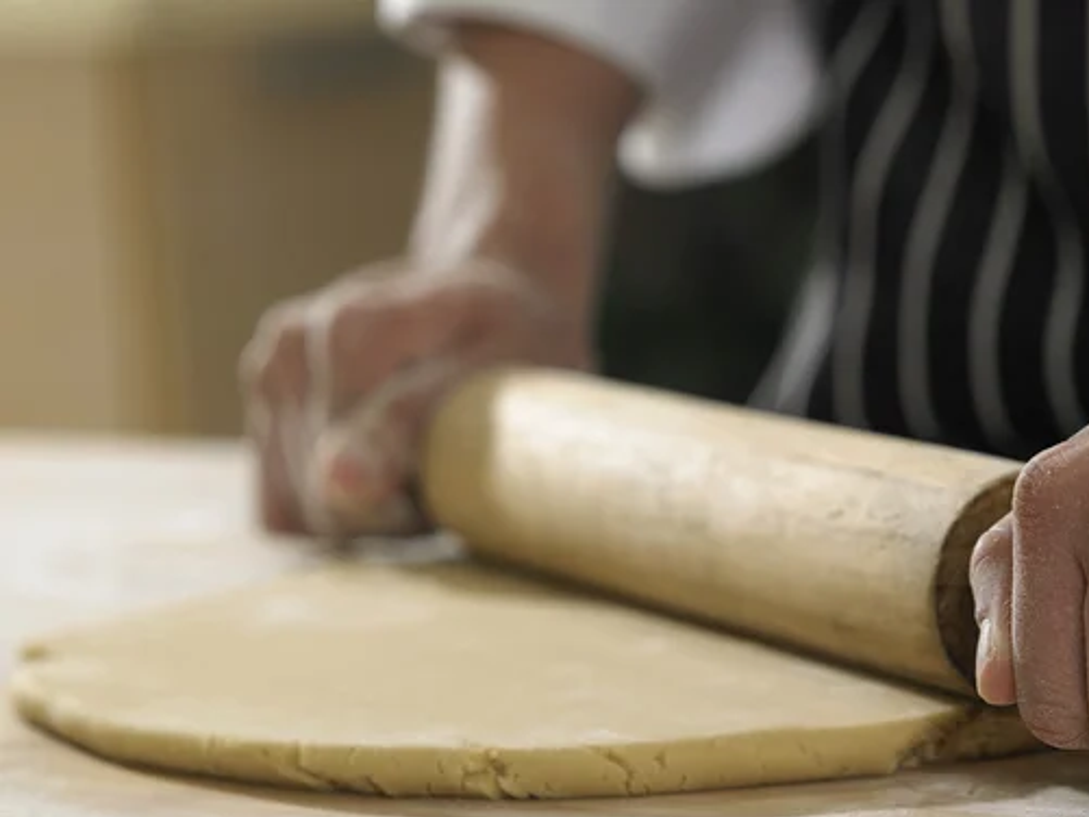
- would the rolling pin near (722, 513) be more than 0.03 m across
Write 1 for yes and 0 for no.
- 1
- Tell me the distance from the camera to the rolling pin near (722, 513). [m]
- 0.977 m.
